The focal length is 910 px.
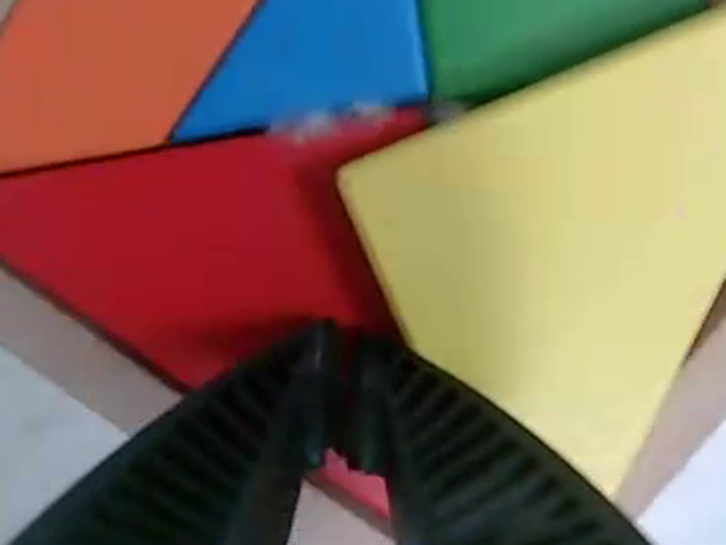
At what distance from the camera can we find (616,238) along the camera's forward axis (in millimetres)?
119

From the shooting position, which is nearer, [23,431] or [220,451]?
[220,451]

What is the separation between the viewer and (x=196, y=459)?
10.1cm

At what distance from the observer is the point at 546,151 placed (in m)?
0.12

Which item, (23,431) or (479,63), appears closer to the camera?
(479,63)

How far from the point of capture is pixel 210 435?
0.343ft

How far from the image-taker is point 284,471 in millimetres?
109

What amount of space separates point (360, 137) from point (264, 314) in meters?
0.03

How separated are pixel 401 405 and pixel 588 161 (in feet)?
0.13

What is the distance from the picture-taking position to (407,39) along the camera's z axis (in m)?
0.11

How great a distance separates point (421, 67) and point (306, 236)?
0.088 ft

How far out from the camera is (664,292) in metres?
0.12

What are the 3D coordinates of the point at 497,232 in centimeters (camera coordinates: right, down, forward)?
(1.7, -0.5, 11.8)

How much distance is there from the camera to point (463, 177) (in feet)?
0.38

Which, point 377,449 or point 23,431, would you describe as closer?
point 377,449

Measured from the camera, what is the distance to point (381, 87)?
0.379ft

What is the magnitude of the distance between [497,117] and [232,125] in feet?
0.11

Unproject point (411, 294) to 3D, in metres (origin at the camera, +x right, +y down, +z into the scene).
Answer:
(0.006, 0.003, 0.121)

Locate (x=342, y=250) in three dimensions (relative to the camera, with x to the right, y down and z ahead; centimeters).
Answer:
(-0.3, -0.3, 12.2)

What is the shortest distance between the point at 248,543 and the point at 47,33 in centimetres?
6.8

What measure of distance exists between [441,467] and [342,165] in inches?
1.61
